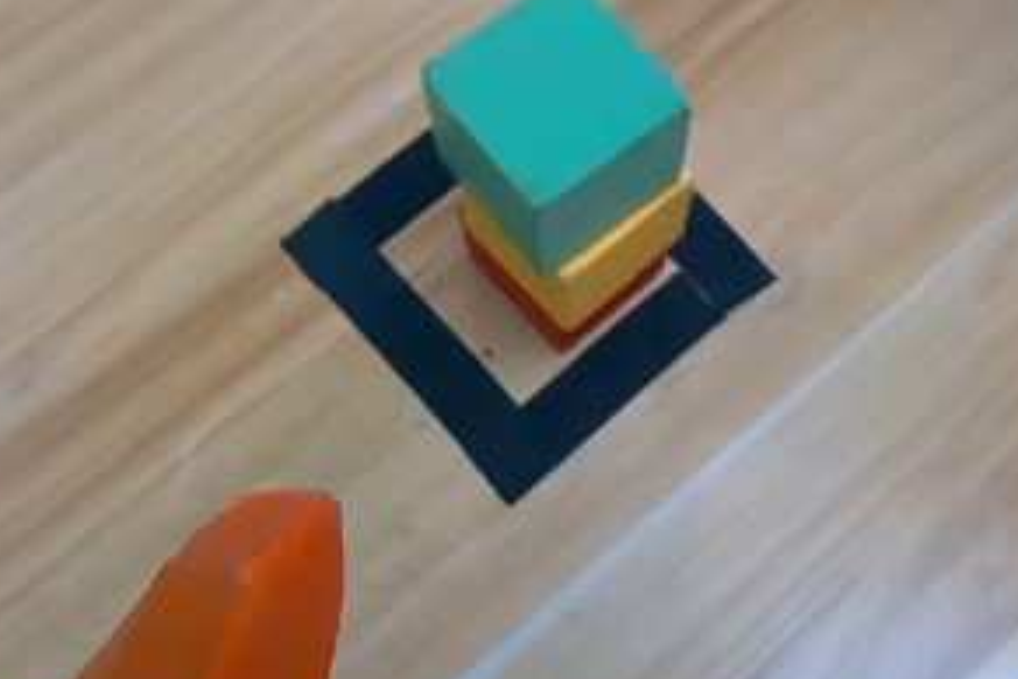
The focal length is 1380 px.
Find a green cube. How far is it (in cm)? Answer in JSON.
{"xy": [557, 120], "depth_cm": 28.2}
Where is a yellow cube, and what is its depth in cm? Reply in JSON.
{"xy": [652, 232], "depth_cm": 34.5}
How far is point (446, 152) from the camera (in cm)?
30.8
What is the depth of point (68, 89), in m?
0.404
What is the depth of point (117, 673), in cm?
10.3
